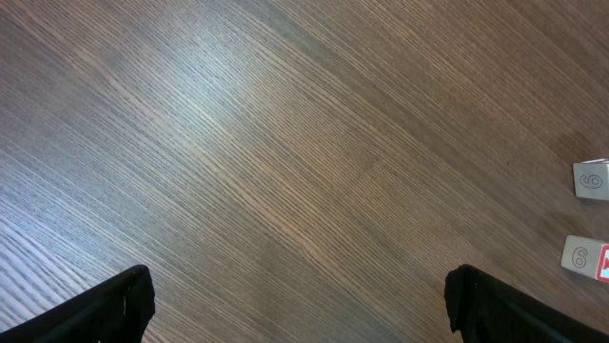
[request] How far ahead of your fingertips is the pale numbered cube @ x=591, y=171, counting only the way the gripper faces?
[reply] Around 15.9 cm
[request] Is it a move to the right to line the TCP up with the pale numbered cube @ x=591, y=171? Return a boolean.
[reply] True
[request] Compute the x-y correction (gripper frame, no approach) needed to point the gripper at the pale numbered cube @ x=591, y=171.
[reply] Right 23.8 cm, down 3.9 cm
